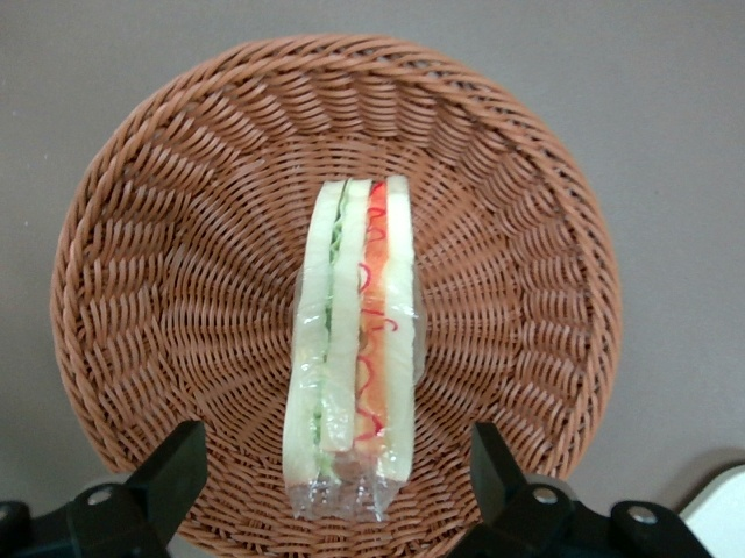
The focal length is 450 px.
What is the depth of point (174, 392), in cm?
28.4
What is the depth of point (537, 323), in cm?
26.2
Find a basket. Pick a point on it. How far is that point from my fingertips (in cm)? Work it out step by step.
Where the fingertips would meet: pixel (342, 429), depth ≈ 16.3 cm
Basket: pixel (182, 238), depth ≈ 27.1 cm
Ahead = object depth − fingertip depth = 27.1 − 16.3 = 10.8 cm
Right of the fingertips ≈ -10.4 cm
Down from the fingertips ≈ -8.0 cm
Distance = √(ahead² + right² + down²) = √(10.8² + (-10.4)² + (-8.0)²) = 17.0 cm
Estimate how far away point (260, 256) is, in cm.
27.1
